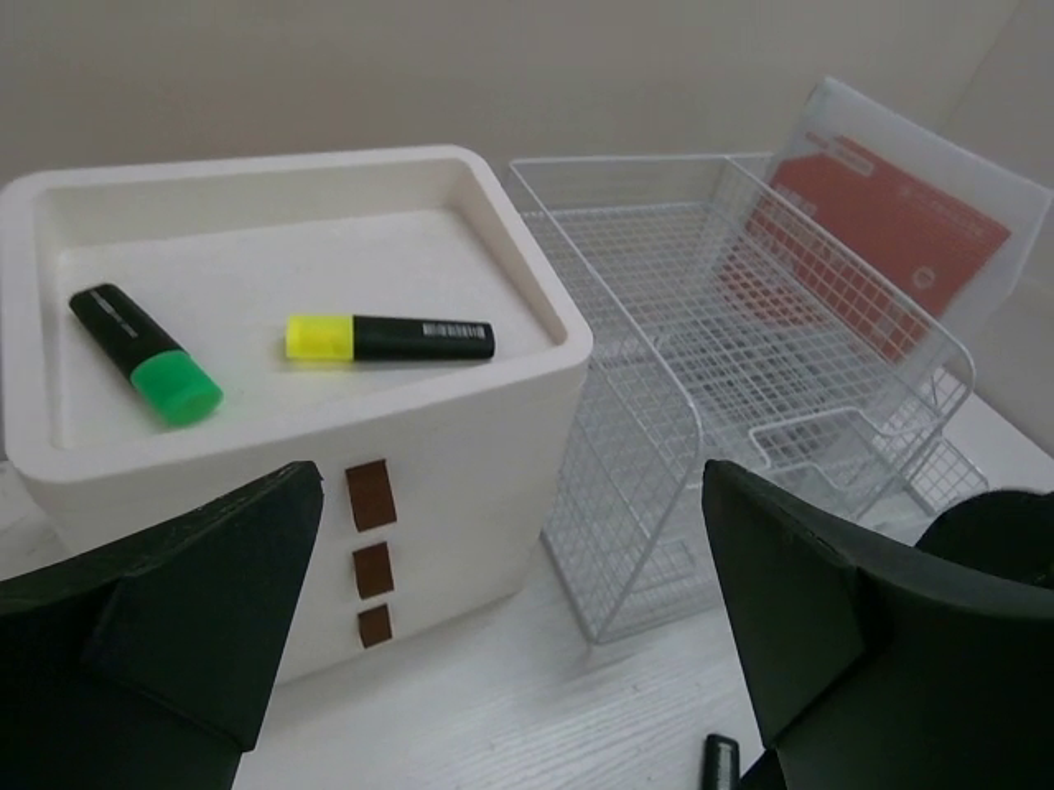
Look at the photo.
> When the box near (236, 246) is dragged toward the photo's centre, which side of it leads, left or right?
right
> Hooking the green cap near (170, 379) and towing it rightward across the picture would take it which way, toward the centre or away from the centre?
toward the centre
